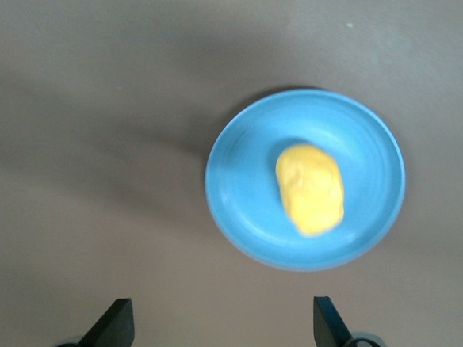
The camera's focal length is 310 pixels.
Measuring x from the photo's centre, increasing to the right, is the yellow potato's horizontal error negative or positive?
positive
Would shifting the gripper to the right, as the camera sees it, shrink its sideways misalignment with the yellow potato?
yes
